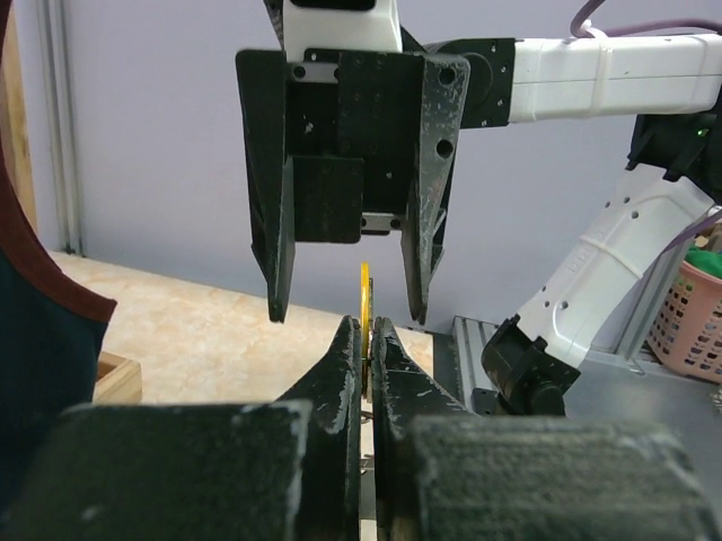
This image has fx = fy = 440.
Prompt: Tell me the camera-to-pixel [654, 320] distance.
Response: Close to 77.9 centimetres.

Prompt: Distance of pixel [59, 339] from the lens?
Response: Roughly 28.5 centimetres from the viewpoint.

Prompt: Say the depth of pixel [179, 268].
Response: 83.3 centimetres from the camera.

